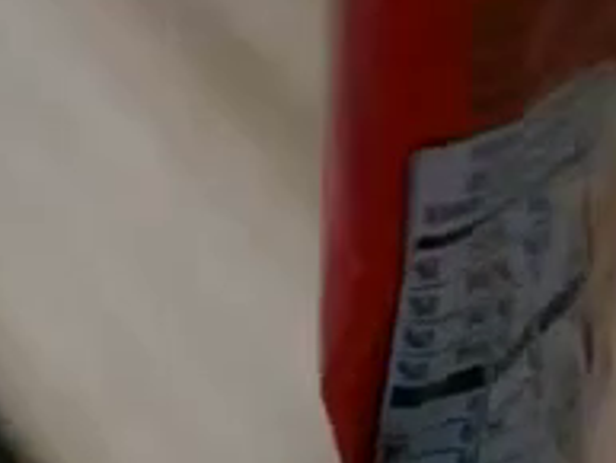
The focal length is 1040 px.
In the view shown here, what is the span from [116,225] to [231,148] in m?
0.071

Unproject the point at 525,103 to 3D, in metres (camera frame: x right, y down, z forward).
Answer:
(0.023, -0.013, 0.114)

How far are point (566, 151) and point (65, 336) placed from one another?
314 millimetres

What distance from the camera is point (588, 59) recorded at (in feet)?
0.406

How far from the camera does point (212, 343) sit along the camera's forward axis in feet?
1.126

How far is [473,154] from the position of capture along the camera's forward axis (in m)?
0.109

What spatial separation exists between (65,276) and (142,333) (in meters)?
0.043

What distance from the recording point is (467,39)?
0.106 m

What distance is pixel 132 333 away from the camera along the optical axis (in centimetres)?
37.2

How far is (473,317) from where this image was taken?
0.366 feet

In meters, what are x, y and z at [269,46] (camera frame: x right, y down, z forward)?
(-0.010, -0.049, 0.282)

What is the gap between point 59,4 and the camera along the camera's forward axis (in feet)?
1.105

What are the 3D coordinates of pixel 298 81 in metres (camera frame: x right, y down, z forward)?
(-0.003, -0.039, 0.280)

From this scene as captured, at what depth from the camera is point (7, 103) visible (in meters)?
0.376

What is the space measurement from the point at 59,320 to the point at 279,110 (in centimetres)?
16.3

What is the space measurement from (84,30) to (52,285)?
0.112 m

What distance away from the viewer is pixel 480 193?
110 millimetres
